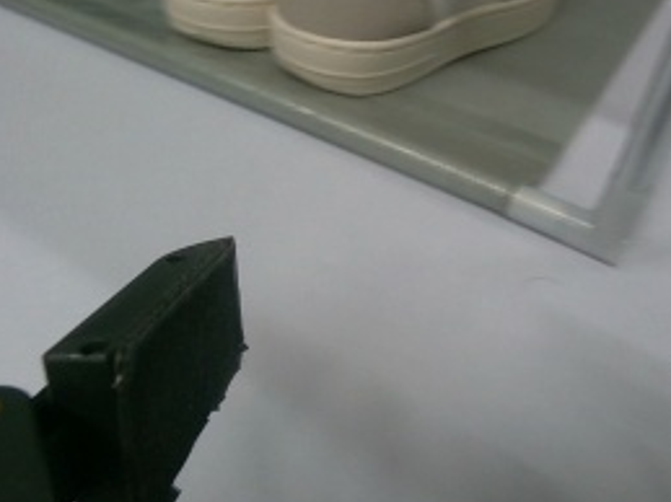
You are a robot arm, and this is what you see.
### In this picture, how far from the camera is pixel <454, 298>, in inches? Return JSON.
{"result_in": 5.9}

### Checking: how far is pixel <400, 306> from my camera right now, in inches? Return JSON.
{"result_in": 5.9}

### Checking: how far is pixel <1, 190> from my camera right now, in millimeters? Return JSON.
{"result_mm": 186}

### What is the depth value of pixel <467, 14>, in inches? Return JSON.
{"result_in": 8.7}

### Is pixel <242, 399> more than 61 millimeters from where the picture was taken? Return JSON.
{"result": true}

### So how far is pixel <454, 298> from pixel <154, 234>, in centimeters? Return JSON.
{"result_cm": 8.8}

